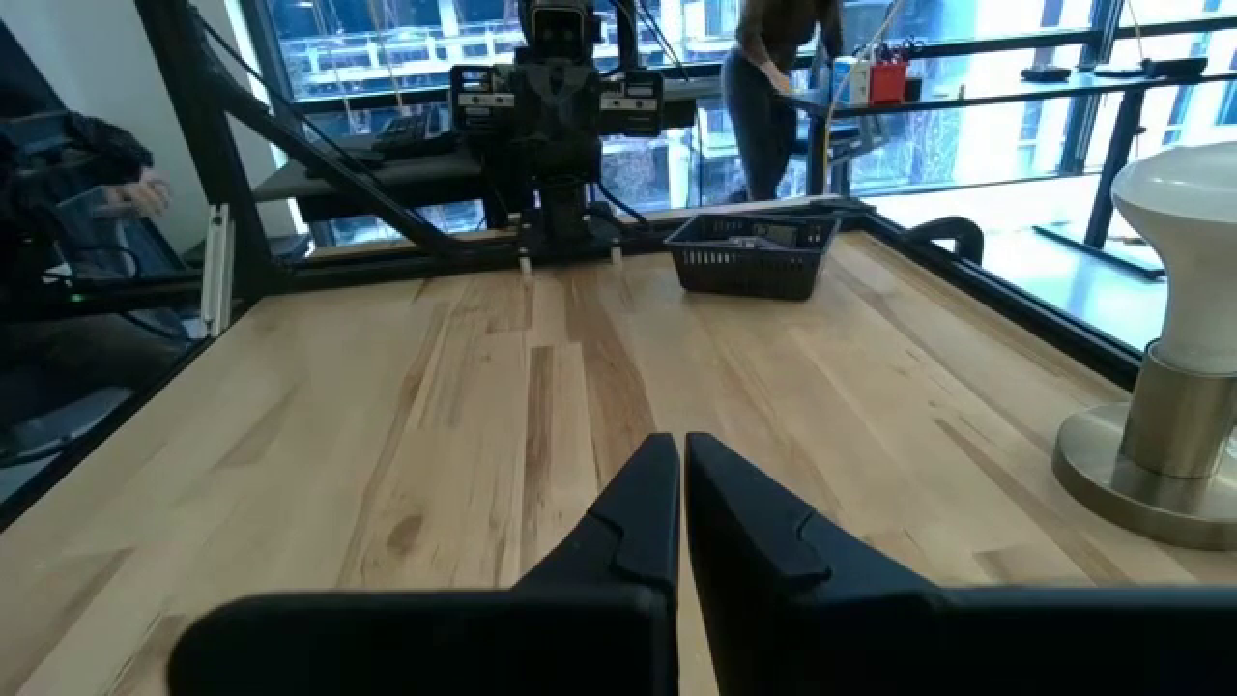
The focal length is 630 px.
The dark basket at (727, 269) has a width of 14 cm.
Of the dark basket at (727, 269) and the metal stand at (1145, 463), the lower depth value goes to the metal stand.
